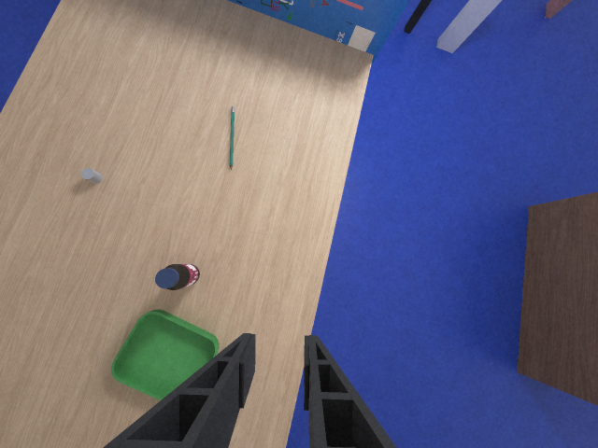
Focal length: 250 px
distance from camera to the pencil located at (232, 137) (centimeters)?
55.5

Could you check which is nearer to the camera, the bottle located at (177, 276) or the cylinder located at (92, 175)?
bottle

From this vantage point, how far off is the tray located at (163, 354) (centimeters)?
47.2

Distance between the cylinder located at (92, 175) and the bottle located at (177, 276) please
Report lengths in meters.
0.283

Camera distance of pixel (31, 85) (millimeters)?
510

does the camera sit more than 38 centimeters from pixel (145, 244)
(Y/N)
Y.

